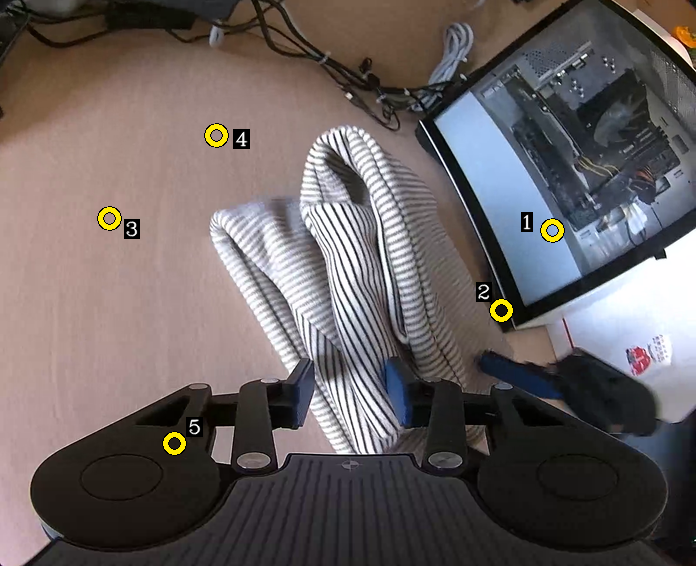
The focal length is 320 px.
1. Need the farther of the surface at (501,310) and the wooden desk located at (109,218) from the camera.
surface at (501,310)
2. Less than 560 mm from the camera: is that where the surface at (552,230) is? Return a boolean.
true
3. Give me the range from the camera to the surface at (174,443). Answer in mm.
61
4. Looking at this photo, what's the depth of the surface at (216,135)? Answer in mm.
230
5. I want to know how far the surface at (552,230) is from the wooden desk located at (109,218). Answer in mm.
432
